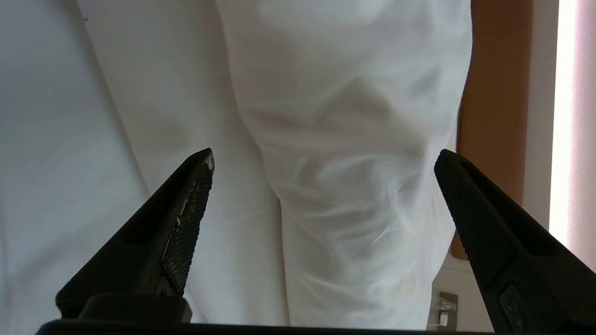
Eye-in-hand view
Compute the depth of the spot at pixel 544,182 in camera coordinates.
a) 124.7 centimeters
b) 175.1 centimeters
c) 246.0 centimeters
a
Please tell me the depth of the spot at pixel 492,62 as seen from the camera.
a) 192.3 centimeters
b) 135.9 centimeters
b
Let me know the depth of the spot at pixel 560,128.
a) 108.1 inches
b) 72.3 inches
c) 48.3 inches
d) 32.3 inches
c
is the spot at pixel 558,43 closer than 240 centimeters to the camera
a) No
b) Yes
b
